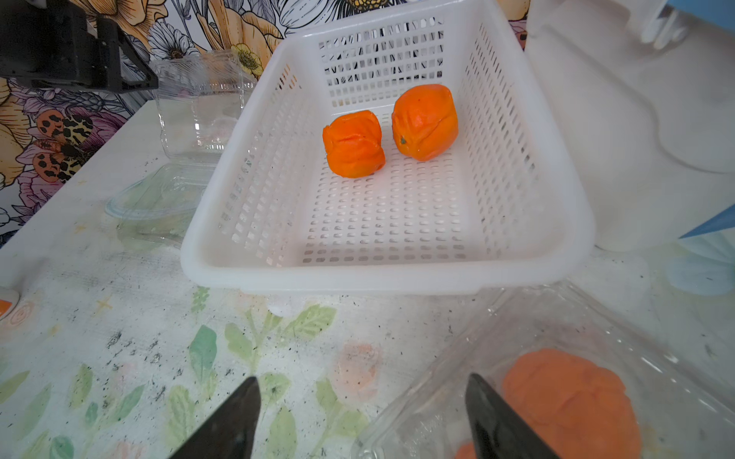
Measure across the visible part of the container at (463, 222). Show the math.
True span ≈ 27.4 cm
Edges: (227, 147), (564, 147)
Span in pixels = 564 - 227 = 337 px
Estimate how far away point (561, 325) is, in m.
0.207
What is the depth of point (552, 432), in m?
0.139
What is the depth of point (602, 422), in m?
0.131
